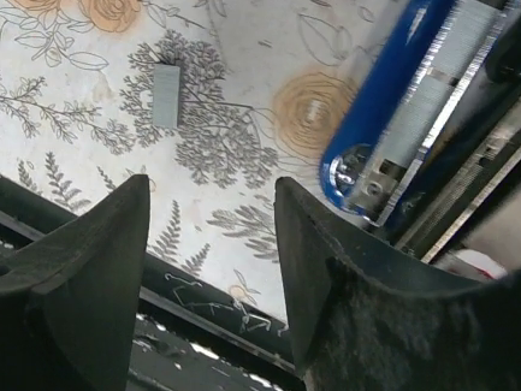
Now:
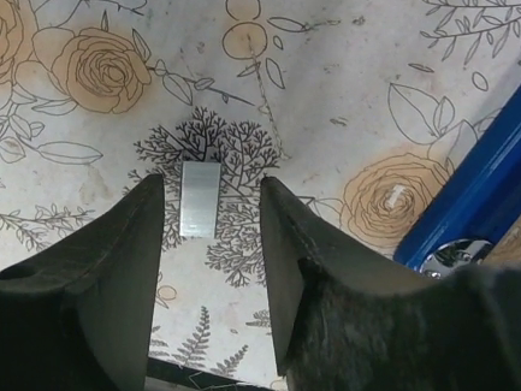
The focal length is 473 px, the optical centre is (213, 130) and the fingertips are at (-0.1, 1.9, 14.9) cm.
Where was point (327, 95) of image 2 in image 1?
[255, 23]
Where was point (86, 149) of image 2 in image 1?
[98, 59]
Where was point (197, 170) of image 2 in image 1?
[168, 77]
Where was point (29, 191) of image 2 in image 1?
[61, 90]
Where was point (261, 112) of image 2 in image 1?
[211, 34]
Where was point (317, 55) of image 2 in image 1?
out of view
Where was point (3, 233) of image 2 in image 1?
[43, 122]
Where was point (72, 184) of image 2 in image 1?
[88, 85]
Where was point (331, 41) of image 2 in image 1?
out of view
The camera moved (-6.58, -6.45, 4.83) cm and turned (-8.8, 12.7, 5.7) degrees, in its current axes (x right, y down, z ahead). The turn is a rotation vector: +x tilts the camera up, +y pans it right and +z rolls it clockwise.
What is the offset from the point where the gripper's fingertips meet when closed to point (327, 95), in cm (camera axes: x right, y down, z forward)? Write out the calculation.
Match in image 1: (255, 23)
Lens distortion: small
Without the rotation = (255, 23) rotated by (8.8, -12.7, -5.7) degrees = (134, -57)
Shift in x = 134 - 327 = -193 px
Pixels from centre = 134 - 213 = -79 px
Depth = (focal length · move right - pixels from centre · move ahead) / shift = (473 · (-6.58) - (-79) · 4.83) / (-193) = (-3112.34 - (-381.57)) / (-193) = -2730.77 / (-193) = 14.1 cm
Right of the camera = (x - centre x) · depth / focal length = (327 - 213) · 14.1 / 473 = 3.4 cm
Down from the camera = (y - centre y) · depth / focal length = (95 - 130) · 14.1 / 473 = -1.0 cm
Offset = (right, down, depth) - fingertips = (3.4, -1.0, 14.1) - (-0.1, 1.9, 14.9) = (3.5, -2.9, -0.8) cm
Between the fingers? no
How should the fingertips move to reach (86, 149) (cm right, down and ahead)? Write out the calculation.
Match in image 1: (98, 59)
Lens distortion: small
Without the rotation = (98, 59) rotated by (8.8, -12.7, -5.7) degrees = (-40, -9)
Shift in y = -9 - 149 = -158 px
Pixels from centre = -9 - 130 = -139 px
Depth = (focal length · move down - pixels from centre · move ahead) / shift = (473 · (-6.45) - (-139) · 4.83) / (-158) = (-3050.85 - (-671.37)) / (-158) = -2379.48 / (-158) = 15.1 cm
Right of the camera = (x - centre x) · depth / focal length = (86 - 213) · 15.1 / 473 = -4.1 cm
Down from the camera = (y - centre y) · depth / focal length = (149 - 130) · 15.1 / 473 = 0.6 cm
Offset = (right, down, depth) - fingertips = (-4.1, 0.6, 15.1) - (-0.1, 1.9, 14.9) = (-4.0, -1.3, 0.2) cm
Between the fingers? maybe
